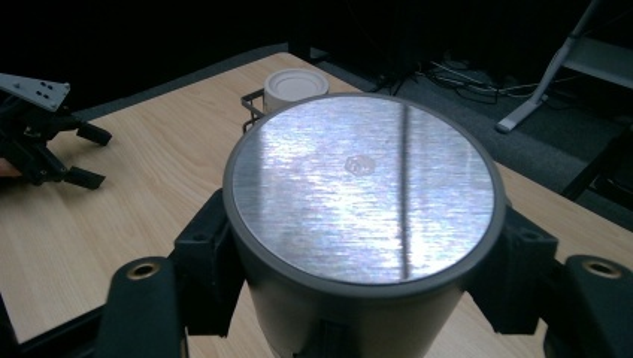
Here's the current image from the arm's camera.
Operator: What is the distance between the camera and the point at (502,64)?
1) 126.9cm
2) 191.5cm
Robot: 2
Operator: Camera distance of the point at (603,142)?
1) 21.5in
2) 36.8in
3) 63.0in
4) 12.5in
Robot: 3
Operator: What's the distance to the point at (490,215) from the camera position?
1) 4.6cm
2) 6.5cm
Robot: 2
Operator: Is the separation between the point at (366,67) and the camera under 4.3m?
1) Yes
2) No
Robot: 1
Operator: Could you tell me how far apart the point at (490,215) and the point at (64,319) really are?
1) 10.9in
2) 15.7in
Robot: 2
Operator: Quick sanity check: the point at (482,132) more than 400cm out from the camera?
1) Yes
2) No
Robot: 2
